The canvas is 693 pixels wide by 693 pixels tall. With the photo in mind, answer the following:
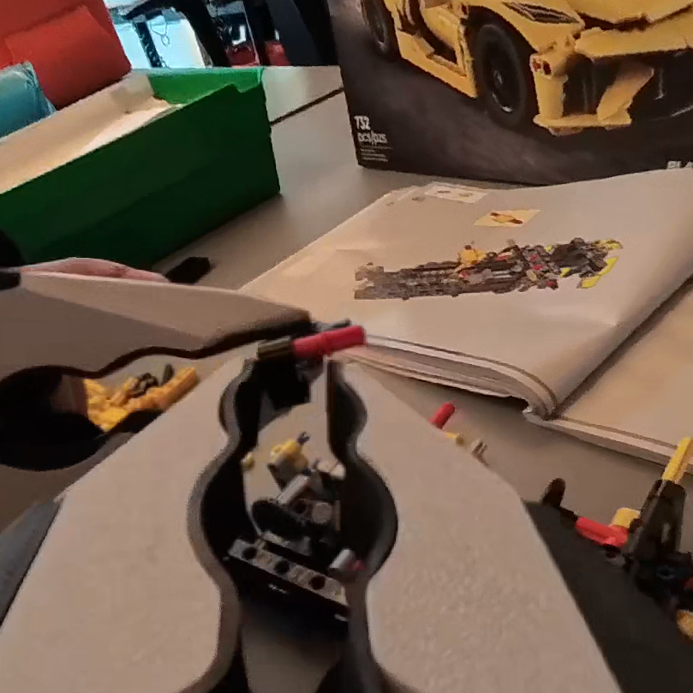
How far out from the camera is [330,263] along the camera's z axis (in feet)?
1.633

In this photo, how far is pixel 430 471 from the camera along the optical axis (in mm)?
100

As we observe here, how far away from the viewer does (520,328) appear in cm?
34.9

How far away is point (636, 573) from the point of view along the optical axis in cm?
18.8

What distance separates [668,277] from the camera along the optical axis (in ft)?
1.148

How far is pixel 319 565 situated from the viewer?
0.807ft

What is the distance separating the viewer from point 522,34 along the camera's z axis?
0.476 m
